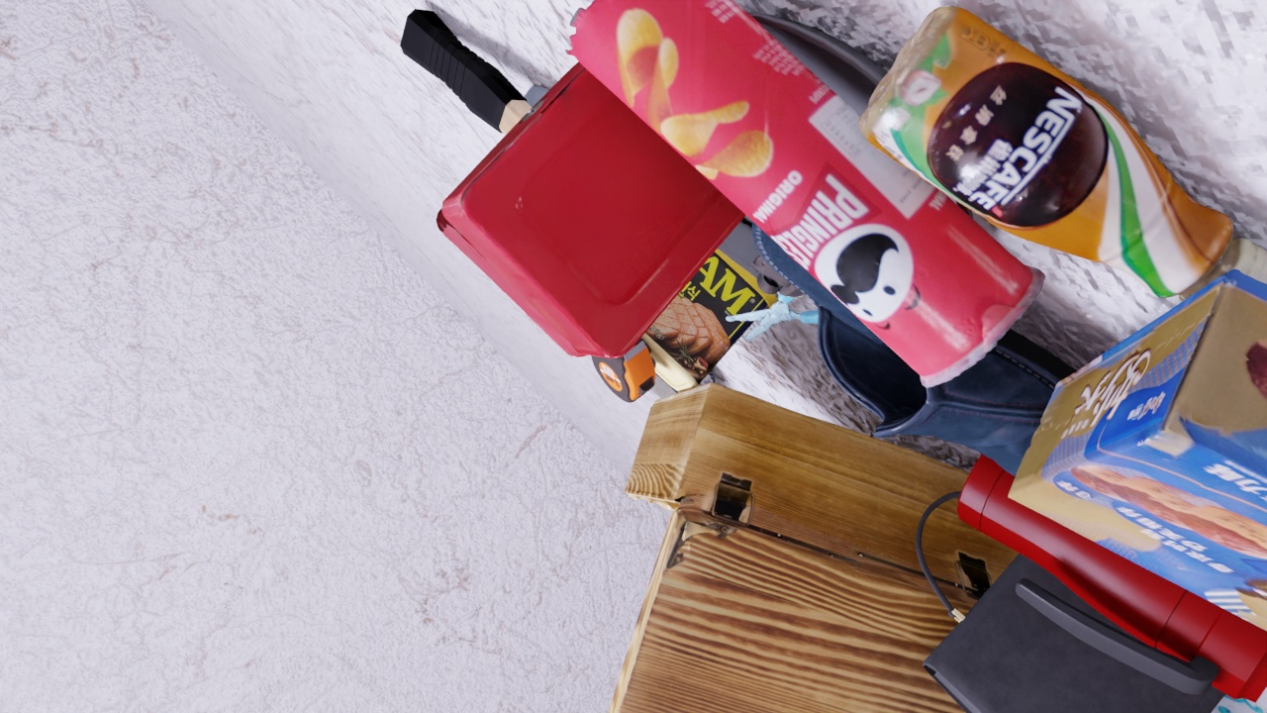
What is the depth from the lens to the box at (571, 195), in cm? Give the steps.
Edge pixels: (501, 140), (673, 300)
Real size across the view ≈ 13.2 cm
Size in pixels = √((673 - 501)² + (300 - 140)²) = 235 px
Focal length ≈ 910 px
Distance = focal length × real size / size in pixels = 910 × 13.2 / 235 = 51.1 cm
